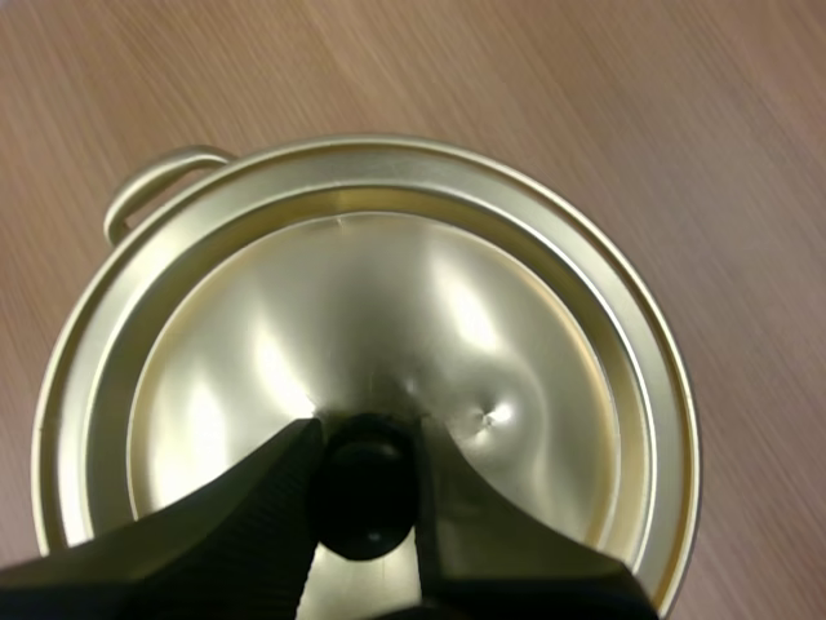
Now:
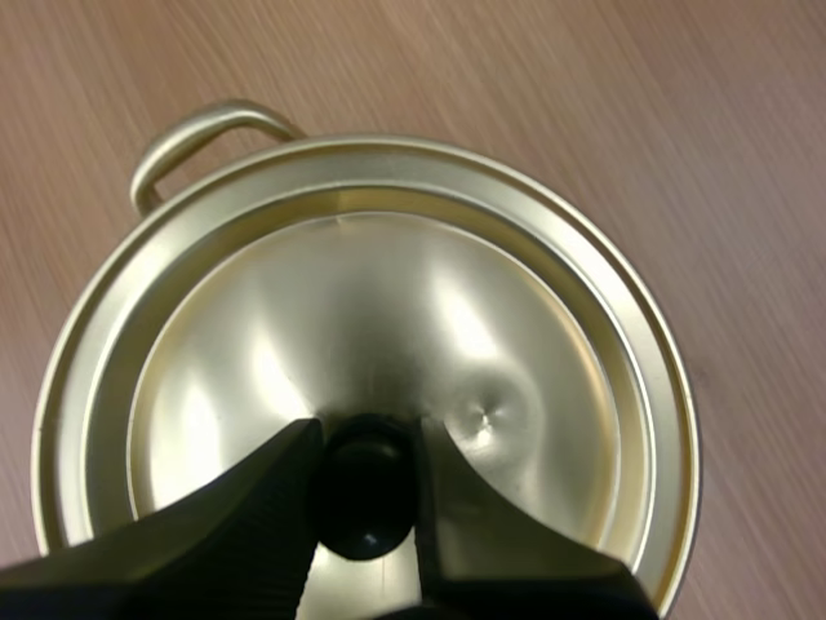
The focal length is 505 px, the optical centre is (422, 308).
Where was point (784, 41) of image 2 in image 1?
[684, 83]
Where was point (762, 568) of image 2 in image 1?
[697, 554]
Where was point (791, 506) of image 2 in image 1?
[720, 494]
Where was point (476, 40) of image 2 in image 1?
[420, 86]
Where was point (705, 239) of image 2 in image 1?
[629, 255]
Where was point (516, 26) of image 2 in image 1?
[455, 73]
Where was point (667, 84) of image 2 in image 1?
[589, 120]
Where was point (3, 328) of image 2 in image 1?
out of view
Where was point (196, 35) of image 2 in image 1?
[167, 87]
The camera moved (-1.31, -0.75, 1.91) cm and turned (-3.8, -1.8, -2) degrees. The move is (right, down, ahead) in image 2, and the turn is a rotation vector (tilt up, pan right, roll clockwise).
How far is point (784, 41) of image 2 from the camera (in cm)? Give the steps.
Same point in image 1: (684, 83)
Lens distortion: small
Corrected for the turn = (684, 83) rotated by (3.8, 1.8, 2) degrees = (722, 47)
Parallax in x = 722 − 784 = -62 px
Pixels from centre = 722 − 422 = 300 px
Depth = (focal length × move right − pixels from centre × move ahead) / parallax = (505 × (-1.31) − 300 × 1.91) / (-62) = (-661.55 − 573) / (-62) = -1234.55 / (-62) = 19.9 cm
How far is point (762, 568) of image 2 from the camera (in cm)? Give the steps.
Same point in image 1: (697, 554)
Lens distortion: small
Corrected for the turn = (697, 554) rotated by (3.8, 1.8, 2) degrees = (701, 527)
Parallax in x = 701 − 762 = -61 px
Pixels from centre = 701 − 422 = 279 px
Depth = (focal length × move right − pixels from centre × move ahead) / parallax = (505 × (-1.31) − 279 × 1.91) / (-61) = (-661.55 − 532.89) / (-61) = -1194.44 / (-61) = 19.6 cm
